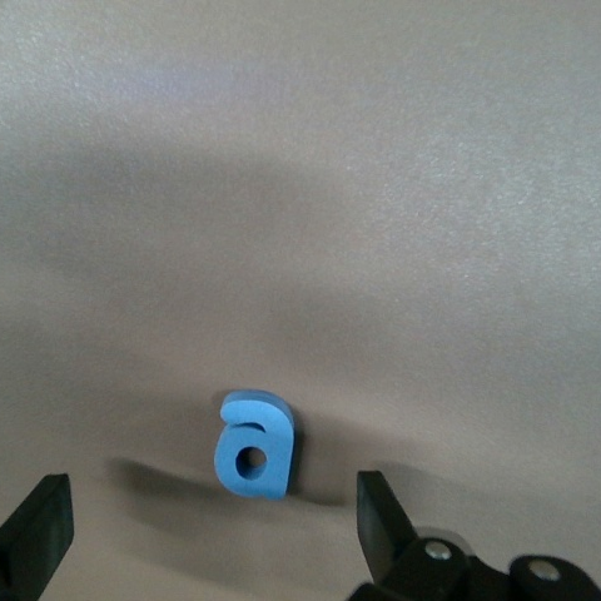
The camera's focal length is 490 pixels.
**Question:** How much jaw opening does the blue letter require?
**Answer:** roughly 2.2 centimetres

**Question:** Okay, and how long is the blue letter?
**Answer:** roughly 3.3 centimetres

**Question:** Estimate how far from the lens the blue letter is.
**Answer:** roughly 14.4 centimetres

